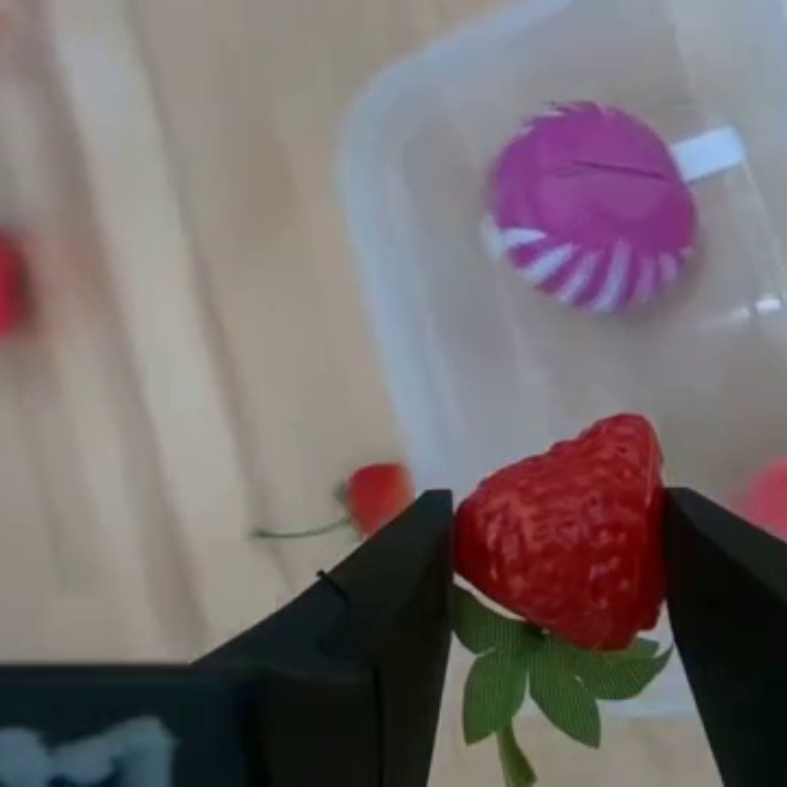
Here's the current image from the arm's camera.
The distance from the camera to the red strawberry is 9.4 centimetres.
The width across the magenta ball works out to 5.3 centimetres.
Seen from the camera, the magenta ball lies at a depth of 17.0 centimetres.
